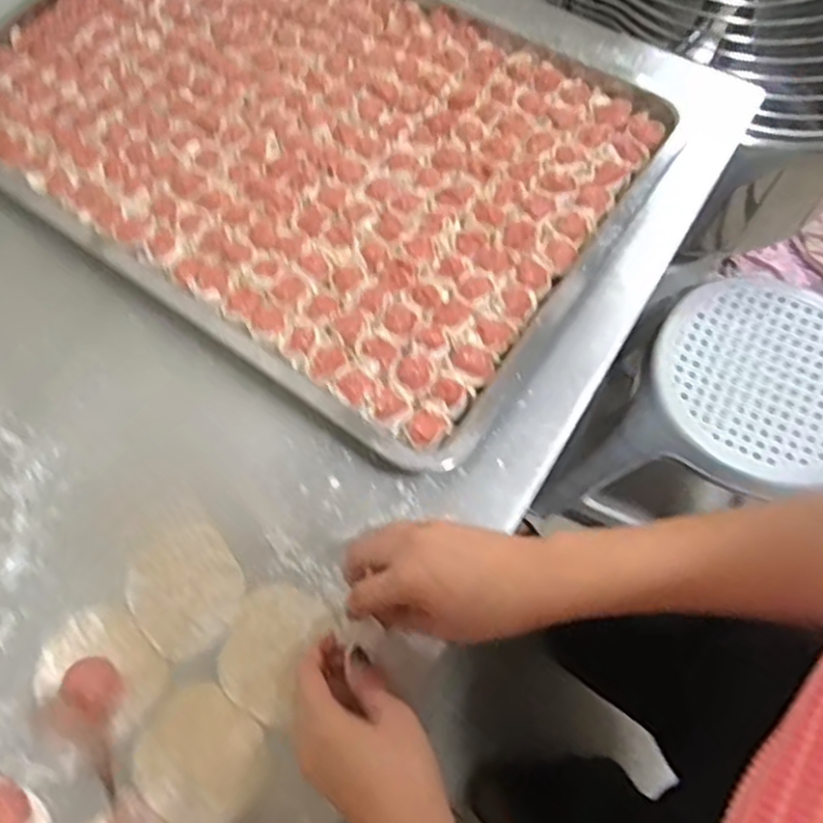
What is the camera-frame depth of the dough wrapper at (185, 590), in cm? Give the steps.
Edges: (148, 539), (220, 635)
Real size across the line of sight: about 8.5 cm
Size in pixels = sqrt((220 - 148)^2 + (635 - 539)^2) = 120 px
Focal length: about 740 px
Depth = focal length * real size / size in pixels = 740 * 8.5 / 120 = 52.4 cm
